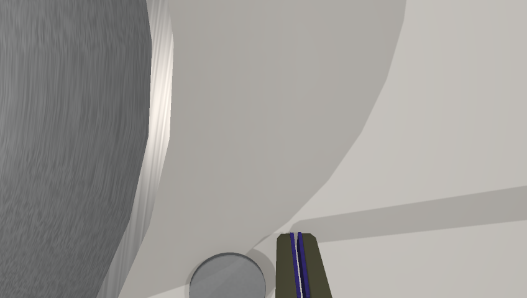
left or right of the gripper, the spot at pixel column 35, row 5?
left
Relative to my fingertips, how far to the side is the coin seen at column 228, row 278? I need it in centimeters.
left by 1.7
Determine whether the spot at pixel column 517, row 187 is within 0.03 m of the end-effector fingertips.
No
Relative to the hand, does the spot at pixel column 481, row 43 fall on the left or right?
right
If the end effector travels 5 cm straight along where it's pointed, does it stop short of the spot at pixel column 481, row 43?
No
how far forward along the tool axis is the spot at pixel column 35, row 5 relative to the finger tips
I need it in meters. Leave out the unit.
0.012
